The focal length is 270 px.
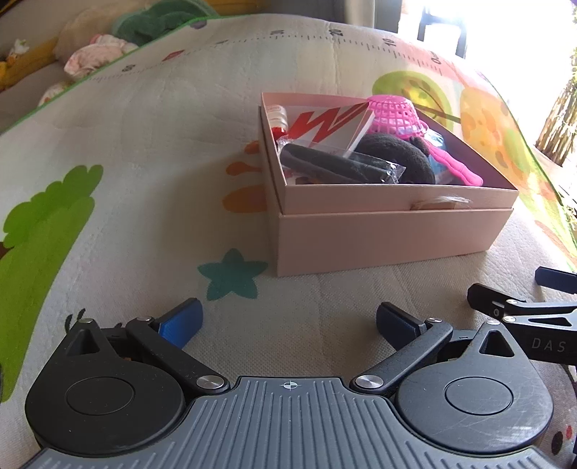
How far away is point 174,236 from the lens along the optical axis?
0.653ft

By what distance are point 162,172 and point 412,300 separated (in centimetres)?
26.7

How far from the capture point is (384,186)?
138 millimetres

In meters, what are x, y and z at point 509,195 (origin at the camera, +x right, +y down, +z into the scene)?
(0.173, -0.034, 0.156)

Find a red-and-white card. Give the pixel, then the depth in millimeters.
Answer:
(325, 126), 225 millimeters

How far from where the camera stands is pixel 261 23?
0.439 m

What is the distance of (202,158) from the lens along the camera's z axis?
0.930ft

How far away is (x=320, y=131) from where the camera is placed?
0.223m

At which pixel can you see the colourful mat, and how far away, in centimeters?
(144,162), 27.4 centimeters

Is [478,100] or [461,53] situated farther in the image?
[461,53]

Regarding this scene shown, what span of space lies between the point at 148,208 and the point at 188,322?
14.3 cm

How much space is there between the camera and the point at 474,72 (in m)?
0.409

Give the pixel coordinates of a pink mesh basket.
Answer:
(395,114)

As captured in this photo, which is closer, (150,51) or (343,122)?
(343,122)

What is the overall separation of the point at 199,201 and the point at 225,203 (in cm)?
2.5

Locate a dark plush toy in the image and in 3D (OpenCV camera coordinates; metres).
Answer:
(397, 155), at (0.080, -0.061, 0.181)

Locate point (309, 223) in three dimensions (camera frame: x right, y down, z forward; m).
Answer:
(0.011, -0.009, 0.146)

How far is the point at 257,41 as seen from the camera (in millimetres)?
346

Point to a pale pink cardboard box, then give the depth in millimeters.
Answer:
[390, 238], 163 millimeters

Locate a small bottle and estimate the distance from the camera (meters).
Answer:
[278, 115], 0.254 meters

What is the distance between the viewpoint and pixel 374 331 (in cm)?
15.1

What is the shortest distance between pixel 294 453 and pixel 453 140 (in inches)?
11.48

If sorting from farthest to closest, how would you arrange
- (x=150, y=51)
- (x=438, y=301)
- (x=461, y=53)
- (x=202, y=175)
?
(x=461, y=53), (x=150, y=51), (x=202, y=175), (x=438, y=301)
